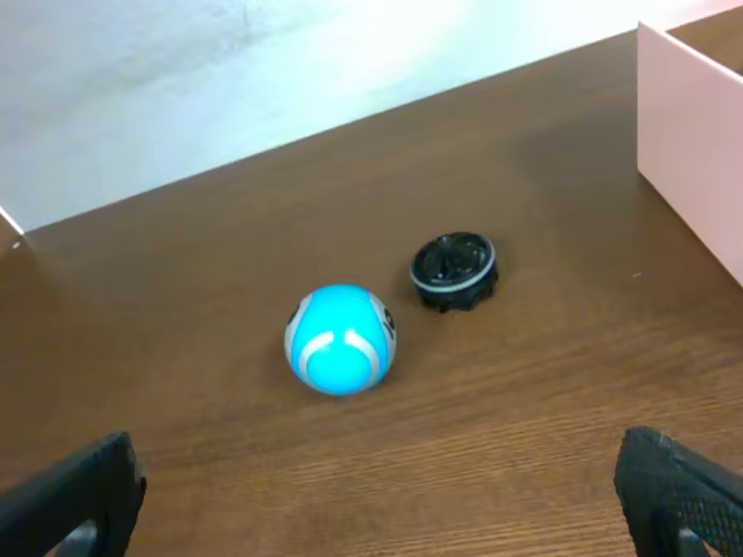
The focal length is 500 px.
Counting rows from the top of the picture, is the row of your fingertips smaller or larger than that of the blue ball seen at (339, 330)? larger
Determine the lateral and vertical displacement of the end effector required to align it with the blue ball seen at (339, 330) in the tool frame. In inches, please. 0.8 inches to the left; 2.4 inches down
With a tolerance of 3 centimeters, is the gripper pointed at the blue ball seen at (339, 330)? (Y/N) N
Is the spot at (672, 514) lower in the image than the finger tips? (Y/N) Y
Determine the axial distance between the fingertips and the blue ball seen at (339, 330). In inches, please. 5.6 inches
